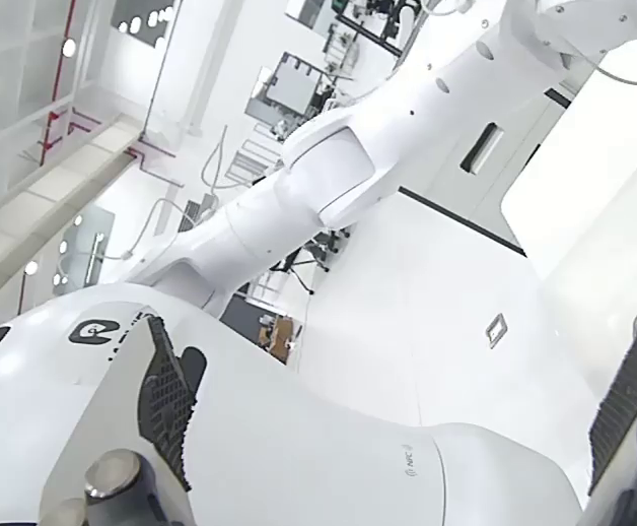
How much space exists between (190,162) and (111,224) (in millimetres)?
1095

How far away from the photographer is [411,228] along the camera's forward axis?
3.345 m

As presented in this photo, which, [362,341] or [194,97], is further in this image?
[194,97]

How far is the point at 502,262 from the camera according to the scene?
1.966 meters

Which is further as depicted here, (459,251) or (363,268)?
(363,268)

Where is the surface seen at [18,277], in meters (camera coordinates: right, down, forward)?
(-2.915, 0.169, 5.353)

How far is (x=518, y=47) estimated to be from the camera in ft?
1.167

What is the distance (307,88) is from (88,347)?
4453 mm

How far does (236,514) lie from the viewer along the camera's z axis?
0.376 meters

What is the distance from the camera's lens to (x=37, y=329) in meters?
0.430

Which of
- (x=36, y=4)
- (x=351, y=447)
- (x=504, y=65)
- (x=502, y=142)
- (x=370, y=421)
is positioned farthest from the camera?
(x=36, y=4)

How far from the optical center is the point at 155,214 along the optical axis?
19.756 feet

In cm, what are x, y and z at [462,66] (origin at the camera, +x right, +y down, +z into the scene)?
(10.7, -15.4, 37.6)

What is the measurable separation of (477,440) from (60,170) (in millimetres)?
6046

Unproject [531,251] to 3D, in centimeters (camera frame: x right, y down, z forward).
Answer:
(34.0, -1.9, 76.5)

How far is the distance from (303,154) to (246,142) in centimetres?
520.2

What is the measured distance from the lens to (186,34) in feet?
17.632

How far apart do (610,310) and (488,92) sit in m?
0.317

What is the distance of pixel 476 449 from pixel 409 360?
6.889ft

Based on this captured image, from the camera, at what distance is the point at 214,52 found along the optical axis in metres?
5.431

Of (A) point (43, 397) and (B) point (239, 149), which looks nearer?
(A) point (43, 397)

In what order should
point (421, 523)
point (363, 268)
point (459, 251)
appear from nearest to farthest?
1. point (421, 523)
2. point (459, 251)
3. point (363, 268)

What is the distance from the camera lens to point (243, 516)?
0.377 metres
